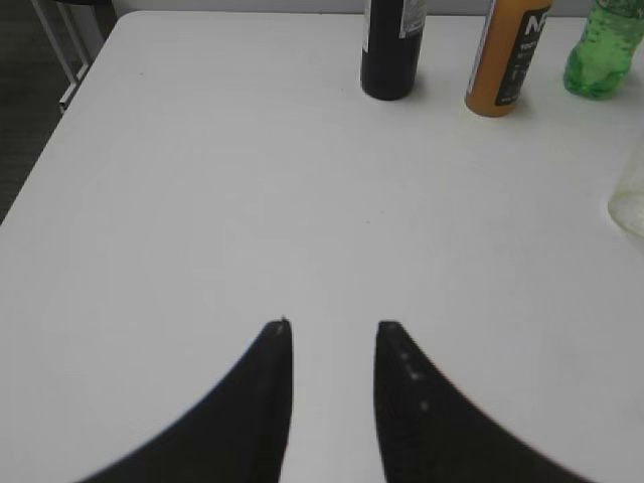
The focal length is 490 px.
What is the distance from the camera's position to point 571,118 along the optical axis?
0.53 m

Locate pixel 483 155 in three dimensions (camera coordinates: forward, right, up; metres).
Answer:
(0.495, 0.158, 0.072)

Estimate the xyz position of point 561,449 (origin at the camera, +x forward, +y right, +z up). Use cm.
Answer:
(31.9, 15.2, -14.2)

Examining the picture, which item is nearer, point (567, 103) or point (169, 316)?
point (169, 316)

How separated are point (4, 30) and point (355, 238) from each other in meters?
2.38

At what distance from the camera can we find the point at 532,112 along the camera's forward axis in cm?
54.0

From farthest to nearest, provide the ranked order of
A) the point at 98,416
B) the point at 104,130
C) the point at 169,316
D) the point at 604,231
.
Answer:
the point at 104,130, the point at 604,231, the point at 169,316, the point at 98,416

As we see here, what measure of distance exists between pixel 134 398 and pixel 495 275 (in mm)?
286

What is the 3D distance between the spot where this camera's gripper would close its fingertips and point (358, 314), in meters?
0.26

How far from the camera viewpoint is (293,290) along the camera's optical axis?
1.285 feet

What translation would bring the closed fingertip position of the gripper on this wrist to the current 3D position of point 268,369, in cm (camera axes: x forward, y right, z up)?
(-2.7, -1.3, 0.6)

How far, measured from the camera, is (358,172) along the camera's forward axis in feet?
1.57

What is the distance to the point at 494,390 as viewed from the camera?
34.3 centimetres

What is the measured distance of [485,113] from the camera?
20.91 inches

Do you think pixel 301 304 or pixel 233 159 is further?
pixel 233 159

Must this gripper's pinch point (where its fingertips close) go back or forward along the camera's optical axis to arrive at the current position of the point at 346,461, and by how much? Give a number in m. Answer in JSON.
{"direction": "forward", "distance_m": 0.193}

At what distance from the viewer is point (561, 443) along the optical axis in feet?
1.05

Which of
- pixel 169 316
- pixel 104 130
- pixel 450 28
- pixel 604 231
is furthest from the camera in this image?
pixel 450 28

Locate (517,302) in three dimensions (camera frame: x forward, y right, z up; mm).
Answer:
(387, 150, -59)

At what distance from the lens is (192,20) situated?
0.65m

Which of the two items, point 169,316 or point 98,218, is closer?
point 169,316

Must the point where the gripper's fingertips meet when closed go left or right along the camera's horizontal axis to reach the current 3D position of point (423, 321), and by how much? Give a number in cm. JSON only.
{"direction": "right", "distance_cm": 7.2}

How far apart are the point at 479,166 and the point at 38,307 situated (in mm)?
402

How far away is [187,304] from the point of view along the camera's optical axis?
1.255ft

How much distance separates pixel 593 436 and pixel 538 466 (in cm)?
31.7

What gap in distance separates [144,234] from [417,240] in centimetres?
23.5

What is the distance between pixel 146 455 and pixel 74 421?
0.31 m
